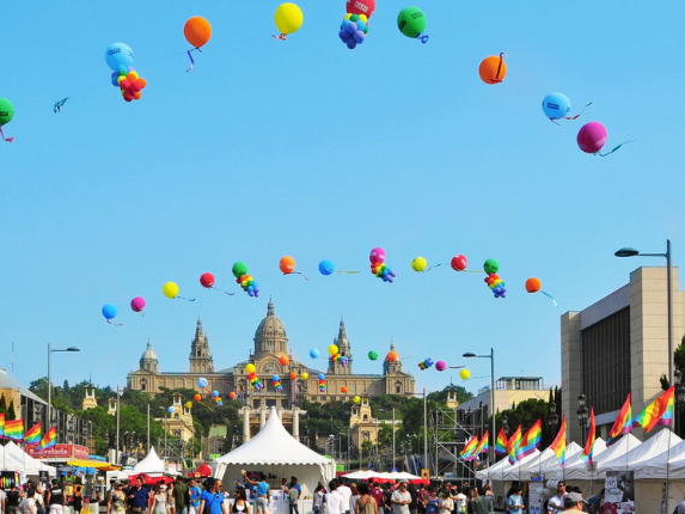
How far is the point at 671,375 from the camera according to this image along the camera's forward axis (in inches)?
1099

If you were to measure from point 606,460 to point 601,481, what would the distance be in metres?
3.74

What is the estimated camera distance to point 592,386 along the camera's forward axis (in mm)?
79207

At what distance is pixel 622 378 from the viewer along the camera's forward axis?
71707 millimetres

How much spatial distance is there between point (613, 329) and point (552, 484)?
3981 cm

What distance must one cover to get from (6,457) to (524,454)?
1712 cm

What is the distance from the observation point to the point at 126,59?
21.0 metres

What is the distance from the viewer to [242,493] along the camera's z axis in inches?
949

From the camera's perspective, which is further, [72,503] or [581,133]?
[72,503]

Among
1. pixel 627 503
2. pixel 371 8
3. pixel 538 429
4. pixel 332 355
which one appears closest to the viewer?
pixel 371 8

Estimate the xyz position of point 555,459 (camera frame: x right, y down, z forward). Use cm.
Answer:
(629, 600, 3876)

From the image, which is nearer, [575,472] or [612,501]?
[612,501]

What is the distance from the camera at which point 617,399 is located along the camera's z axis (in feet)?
240

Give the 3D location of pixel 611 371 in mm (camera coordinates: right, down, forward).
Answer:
(15200, 6459, 74270)

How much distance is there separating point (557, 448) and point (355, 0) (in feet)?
63.7

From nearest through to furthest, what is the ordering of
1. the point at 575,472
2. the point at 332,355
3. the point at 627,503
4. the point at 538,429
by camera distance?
1. the point at 627,503
2. the point at 575,472
3. the point at 538,429
4. the point at 332,355

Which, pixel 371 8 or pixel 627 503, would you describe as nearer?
pixel 371 8

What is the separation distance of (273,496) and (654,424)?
1485 cm

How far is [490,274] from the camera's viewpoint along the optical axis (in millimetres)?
37388

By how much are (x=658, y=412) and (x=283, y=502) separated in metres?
14.8

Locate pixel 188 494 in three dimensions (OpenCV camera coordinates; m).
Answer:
(-3.32, 5.11, 27.85)

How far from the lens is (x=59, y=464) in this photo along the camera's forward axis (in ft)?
158

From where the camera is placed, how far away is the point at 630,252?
28612 mm
